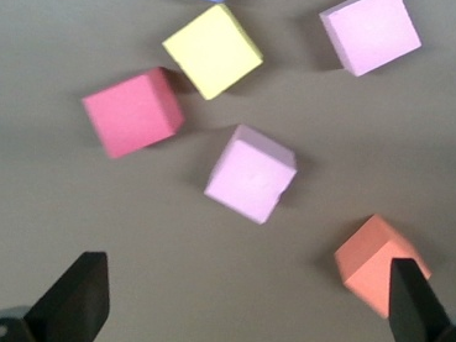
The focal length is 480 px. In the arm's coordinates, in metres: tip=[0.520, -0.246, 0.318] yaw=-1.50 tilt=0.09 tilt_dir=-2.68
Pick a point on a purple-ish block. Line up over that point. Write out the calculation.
Purple-ish block: at (255, 169)
Where the gripper would land: (257, 107)
Offset right in the image: about -0.003 m
Offset up in the image: about -0.047 m
Image right, in the arm's axes = (cos(yaw), sin(yaw)) = (cos(-1.50), sin(-1.50)) = (0.071, -0.997)
Image up, in the arm's axes = (-sin(yaw), cos(yaw)) = (0.997, 0.071)
Move = offset right * image right + offset up * image up = -0.003 * (0.071, -0.997) + (-0.047) * (0.997, 0.071) = (-0.047, 0.000) m
Target = tip + move = (0.520, -0.246) + (-0.047, 0.000) = (0.473, -0.246) m
Distance to move = sqrt((-0.047)^2 + 0.000^2) = 0.047 m
Lined up to begin with (within 0.02 m)? 0.047 >= 0.02, so no
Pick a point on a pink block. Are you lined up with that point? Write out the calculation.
Pink block: at (370, 27)
Where the gripper would land: (257, 107)
Offset right in the image: about 0.098 m
Offset up in the image: about 0.078 m
Image right, in the arm's axes = (cos(yaw), sin(yaw)) = (cos(-1.50), sin(-1.50)) = (0.071, -0.997)
Image up, in the arm's axes = (-sin(yaw), cos(yaw)) = (0.997, 0.071)
Move = offset right * image right + offset up * image up = 0.098 * (0.071, -0.997) + 0.078 * (0.997, 0.071) = (0.085, -0.092) m
Target = tip + move = (0.520, -0.246) + (0.085, -0.092) = (0.605, -0.338) m
Distance to move = sqrt(0.085^2 + (-0.092)^2) = 0.125 m
Lined up (within 0.02 m)? 0.125 >= 0.02, so no
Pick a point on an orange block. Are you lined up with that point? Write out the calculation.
Orange block: at (365, 256)
Where the gripper would land: (257, 107)
Offset right in the image: about 0.100 m
Offset up in the image: about -0.142 m
Image right, in the arm's axes = (cos(yaw), sin(yaw)) = (cos(-1.50), sin(-1.50)) = (0.071, -0.997)
Image up, in the arm's axes = (-sin(yaw), cos(yaw)) = (0.997, 0.071)
Move = offset right * image right + offset up * image up = 0.100 * (0.071, -0.997) + (-0.142) * (0.997, 0.071) = (-0.134, -0.110) m
Target = tip + move = (0.520, -0.246) + (-0.134, -0.110) = (0.386, -0.356) m
Distance to move = sqrt((-0.134)^2 + (-0.110)^2) = 0.173 m
Lined up (within 0.02 m)? 0.173 >= 0.02, so no
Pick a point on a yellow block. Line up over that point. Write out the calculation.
Yellow block: at (210, 48)
Where the gripper would land: (257, 107)
Offset right in the image: about -0.039 m
Offset up in the image: about 0.063 m
Image right, in the arm's axes = (cos(yaw), sin(yaw)) = (cos(-1.50), sin(-1.50)) = (0.071, -0.997)
Image up, in the arm's axes = (-sin(yaw), cos(yaw)) = (0.997, 0.071)
Move = offset right * image right + offset up * image up = -0.039 * (0.071, -0.997) + 0.063 * (0.997, 0.071) = (0.060, 0.043) m
Target = tip + move = (0.520, -0.246) + (0.060, 0.043) = (0.580, -0.203) m
Distance to move = sqrt(0.060^2 + 0.043^2) = 0.074 m
Lined up to begin with (within 0.02 m)? 0.074 >= 0.02, so no
